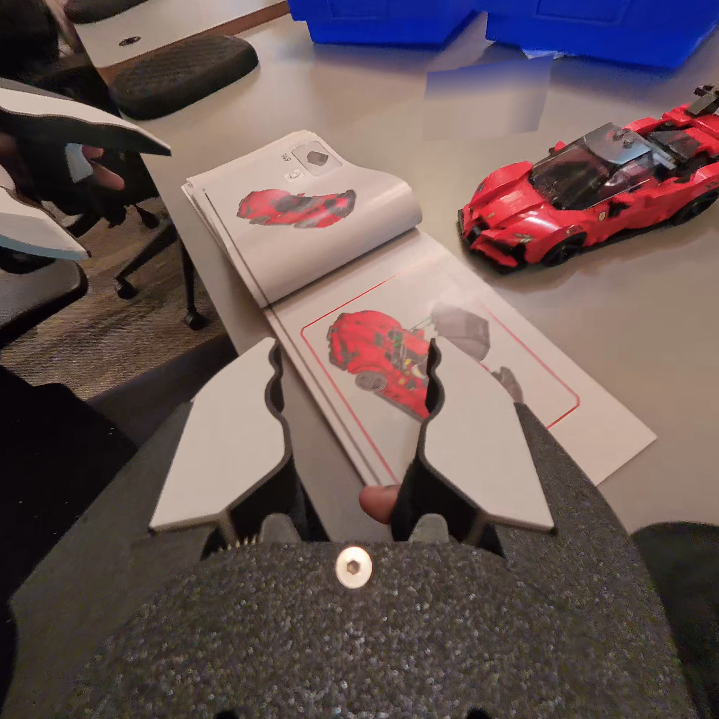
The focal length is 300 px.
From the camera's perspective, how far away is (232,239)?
0.22 metres

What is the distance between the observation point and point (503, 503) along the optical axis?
0.06 meters

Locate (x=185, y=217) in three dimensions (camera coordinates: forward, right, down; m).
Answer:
(0.264, -0.152, -0.125)

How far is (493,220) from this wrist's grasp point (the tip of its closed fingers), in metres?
0.12

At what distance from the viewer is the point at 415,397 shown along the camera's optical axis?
0.531 ft

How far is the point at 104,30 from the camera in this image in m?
0.50

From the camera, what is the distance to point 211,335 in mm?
1088

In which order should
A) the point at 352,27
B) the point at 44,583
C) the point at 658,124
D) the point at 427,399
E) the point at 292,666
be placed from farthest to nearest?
the point at 352,27, the point at 658,124, the point at 44,583, the point at 427,399, the point at 292,666

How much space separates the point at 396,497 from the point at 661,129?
0.29 metres

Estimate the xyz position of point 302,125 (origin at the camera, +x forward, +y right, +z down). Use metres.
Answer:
(0.312, -0.059, -0.242)

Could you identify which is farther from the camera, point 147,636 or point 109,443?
point 109,443

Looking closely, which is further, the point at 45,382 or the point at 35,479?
the point at 45,382

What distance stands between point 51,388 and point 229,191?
9.97 inches

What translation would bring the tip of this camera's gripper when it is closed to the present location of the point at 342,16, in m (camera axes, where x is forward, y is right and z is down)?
(0.208, -0.018, -0.392)

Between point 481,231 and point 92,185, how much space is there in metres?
0.29

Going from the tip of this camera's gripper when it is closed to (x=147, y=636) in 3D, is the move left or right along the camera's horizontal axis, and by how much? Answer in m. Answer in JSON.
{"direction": "left", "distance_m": 0.028}

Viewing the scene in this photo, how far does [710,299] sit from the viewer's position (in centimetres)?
17.0

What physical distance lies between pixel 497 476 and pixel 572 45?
0.43 metres

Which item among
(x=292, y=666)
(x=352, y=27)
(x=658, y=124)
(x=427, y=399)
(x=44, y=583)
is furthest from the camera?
(x=352, y=27)

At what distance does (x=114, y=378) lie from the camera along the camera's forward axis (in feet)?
3.48

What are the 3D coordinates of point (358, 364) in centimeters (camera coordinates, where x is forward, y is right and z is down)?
(17.3, -0.1, 0.3)

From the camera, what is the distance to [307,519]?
14.8 centimetres

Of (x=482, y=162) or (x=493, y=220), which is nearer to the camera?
(x=493, y=220)

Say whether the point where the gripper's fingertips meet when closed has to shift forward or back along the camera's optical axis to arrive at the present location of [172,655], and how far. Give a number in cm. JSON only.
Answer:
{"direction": "back", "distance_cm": 10.4}

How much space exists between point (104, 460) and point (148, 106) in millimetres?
393

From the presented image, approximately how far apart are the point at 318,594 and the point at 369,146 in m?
0.33

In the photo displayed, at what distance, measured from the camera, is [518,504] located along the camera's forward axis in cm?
6.4
